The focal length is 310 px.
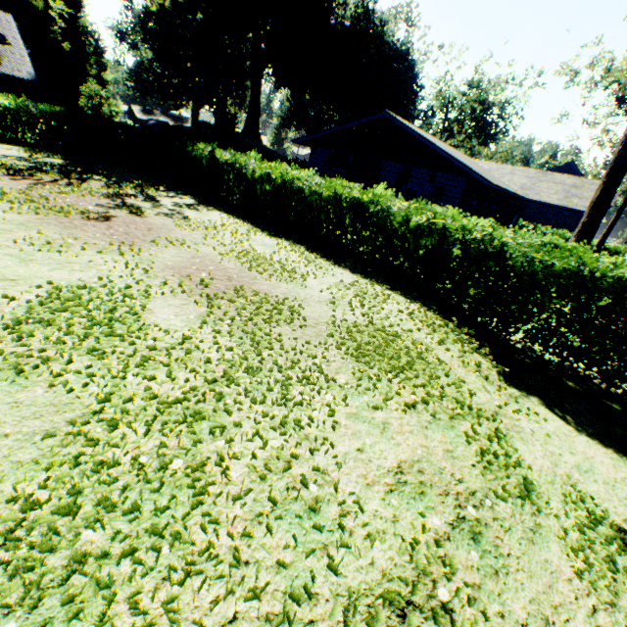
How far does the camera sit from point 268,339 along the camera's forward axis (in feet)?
17.3

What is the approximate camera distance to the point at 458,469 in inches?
156

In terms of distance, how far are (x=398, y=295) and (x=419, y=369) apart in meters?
3.76

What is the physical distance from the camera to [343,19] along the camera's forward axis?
40.3 m

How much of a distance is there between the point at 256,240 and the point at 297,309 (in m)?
5.09

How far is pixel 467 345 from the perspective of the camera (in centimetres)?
698

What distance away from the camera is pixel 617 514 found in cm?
471

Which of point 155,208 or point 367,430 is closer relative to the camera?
point 367,430

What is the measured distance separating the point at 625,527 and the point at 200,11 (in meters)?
60.7

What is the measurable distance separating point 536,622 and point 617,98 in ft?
146

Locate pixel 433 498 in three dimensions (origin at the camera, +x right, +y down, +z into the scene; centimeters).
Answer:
(133, 205, 347)

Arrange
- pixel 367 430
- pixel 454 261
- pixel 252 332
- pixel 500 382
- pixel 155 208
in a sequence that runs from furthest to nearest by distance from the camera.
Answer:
1. pixel 155 208
2. pixel 454 261
3. pixel 500 382
4. pixel 252 332
5. pixel 367 430

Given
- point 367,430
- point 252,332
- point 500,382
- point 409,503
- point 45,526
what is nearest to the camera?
point 45,526

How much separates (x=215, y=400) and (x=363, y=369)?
2.41 m

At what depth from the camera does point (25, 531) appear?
231cm

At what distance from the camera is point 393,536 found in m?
2.97

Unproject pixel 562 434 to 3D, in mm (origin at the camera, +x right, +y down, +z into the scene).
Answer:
(4850, 2353, 6098)

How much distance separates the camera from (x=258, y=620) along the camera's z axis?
2166mm

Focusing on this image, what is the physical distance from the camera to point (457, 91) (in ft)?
204

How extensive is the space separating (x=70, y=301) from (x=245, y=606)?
5.19 m

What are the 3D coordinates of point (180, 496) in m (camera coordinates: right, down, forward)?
(-1.17, 1.61, 2.76)

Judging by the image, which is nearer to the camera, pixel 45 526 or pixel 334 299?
pixel 45 526

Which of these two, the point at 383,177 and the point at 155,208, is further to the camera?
the point at 383,177
